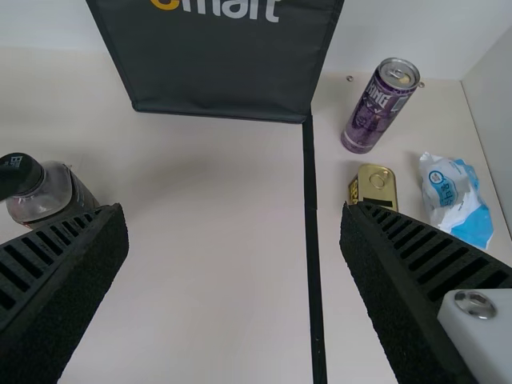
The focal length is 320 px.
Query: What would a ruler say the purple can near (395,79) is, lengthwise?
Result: Around 6.1 inches
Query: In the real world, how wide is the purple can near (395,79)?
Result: Around 2.1 inches
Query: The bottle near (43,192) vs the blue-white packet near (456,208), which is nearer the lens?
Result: The bottle
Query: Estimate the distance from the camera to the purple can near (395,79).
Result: Around 15.5 inches
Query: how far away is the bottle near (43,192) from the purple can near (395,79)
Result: Around 16.6 inches
